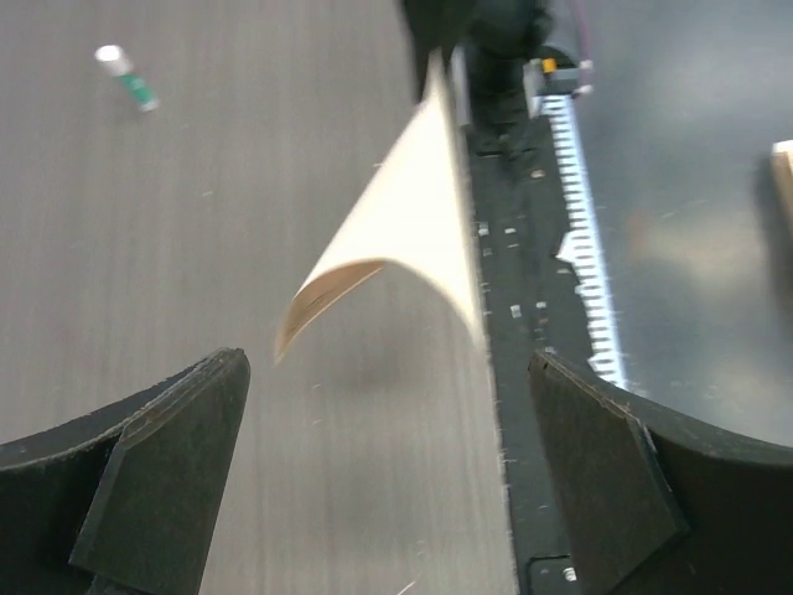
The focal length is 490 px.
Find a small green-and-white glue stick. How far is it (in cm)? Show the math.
Position in the image: (112, 56)
Opposite edges: (103, 46), (152, 110)
Span in the image = √((152 − 103)² + (110 − 46)²) = 81 px
Actual span ≈ 8.4 cm
Distance = focal length × actual span ÷ span in the image = 490 × 8.4 ÷ 81 = 50.8 cm
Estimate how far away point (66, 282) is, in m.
0.516
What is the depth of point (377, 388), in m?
0.479
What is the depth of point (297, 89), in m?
0.575
